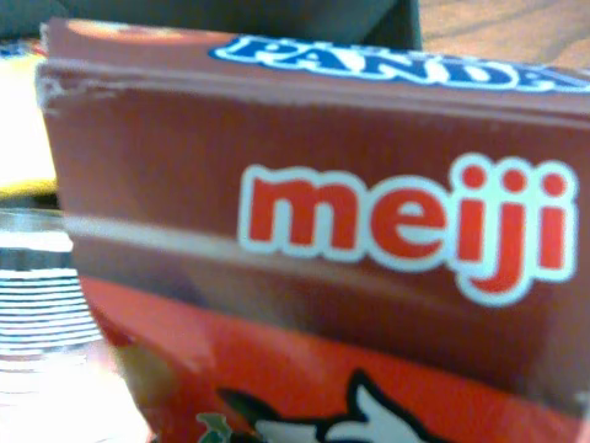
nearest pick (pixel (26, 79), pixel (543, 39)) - Pixel (26, 79)
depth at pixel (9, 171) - 14.5 cm
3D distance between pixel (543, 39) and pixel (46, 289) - 28.1 cm
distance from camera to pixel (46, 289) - 13.7 cm
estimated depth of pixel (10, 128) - 13.9 cm
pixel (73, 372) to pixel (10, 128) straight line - 8.4 cm
